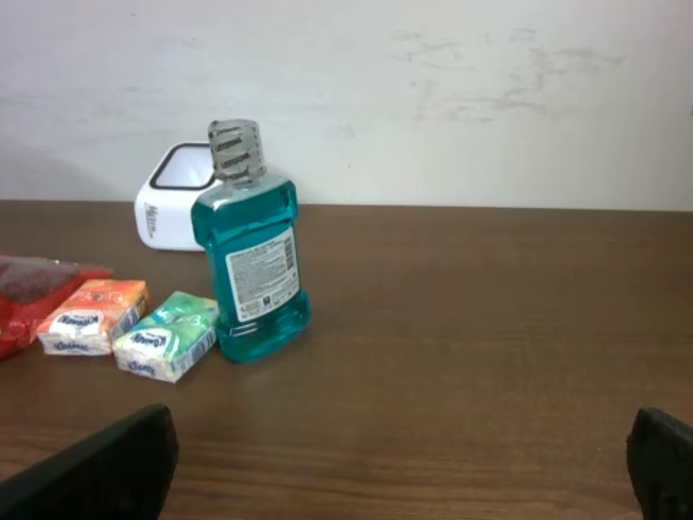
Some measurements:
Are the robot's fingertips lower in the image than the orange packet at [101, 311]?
yes
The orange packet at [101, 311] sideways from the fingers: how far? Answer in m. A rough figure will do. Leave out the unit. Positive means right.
-0.24
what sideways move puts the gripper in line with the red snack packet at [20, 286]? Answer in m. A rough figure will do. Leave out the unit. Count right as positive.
-0.32
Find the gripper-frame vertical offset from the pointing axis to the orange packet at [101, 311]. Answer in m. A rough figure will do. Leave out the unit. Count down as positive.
0.12
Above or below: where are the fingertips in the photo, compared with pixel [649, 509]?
above
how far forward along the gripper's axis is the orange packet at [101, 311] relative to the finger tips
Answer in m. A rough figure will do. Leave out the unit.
0.25
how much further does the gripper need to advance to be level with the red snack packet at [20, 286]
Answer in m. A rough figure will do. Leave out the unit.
0.27
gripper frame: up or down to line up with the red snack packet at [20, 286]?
down
